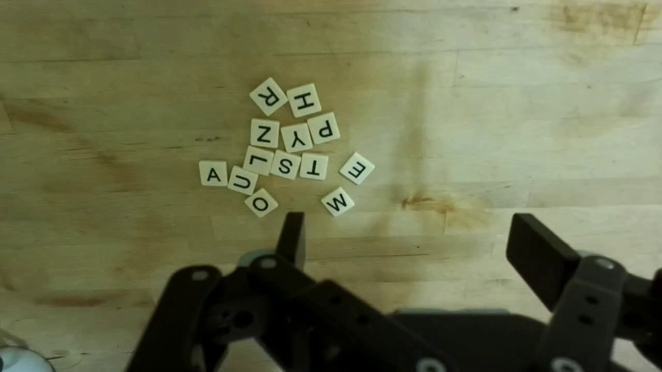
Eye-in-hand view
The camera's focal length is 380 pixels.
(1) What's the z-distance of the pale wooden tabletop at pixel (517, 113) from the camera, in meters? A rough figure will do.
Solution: 0.25 meters.
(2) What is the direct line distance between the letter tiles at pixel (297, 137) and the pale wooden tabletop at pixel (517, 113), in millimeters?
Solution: 149 millimeters.
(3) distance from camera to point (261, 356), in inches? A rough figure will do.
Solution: 14 inches.
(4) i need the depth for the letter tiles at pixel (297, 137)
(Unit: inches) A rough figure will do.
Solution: 10 inches.
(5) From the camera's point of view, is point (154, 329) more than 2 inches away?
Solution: Yep.
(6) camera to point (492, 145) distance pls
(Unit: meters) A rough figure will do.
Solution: 0.27 meters.
